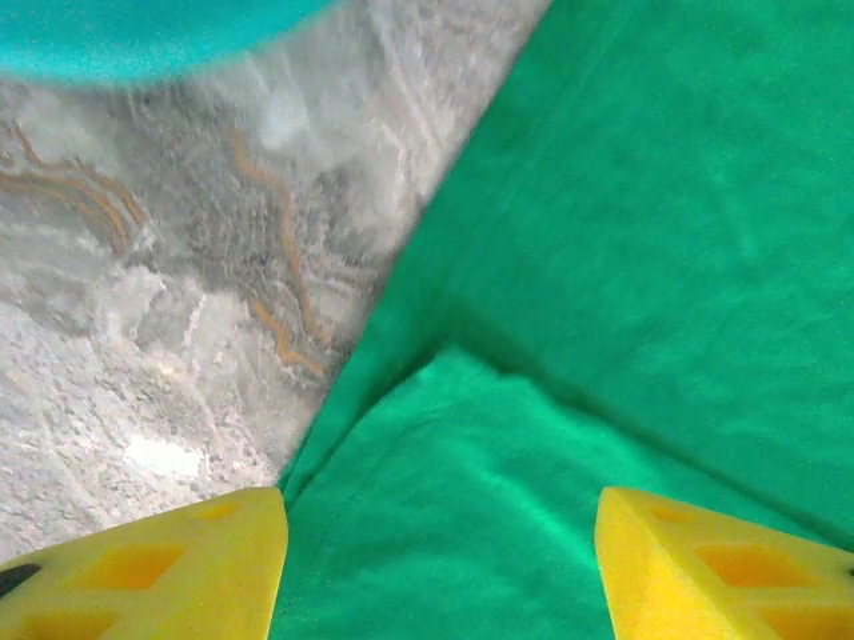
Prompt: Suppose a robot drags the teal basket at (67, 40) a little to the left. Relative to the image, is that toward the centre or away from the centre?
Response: Away from the centre.

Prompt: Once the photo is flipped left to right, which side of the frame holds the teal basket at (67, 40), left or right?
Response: Right.

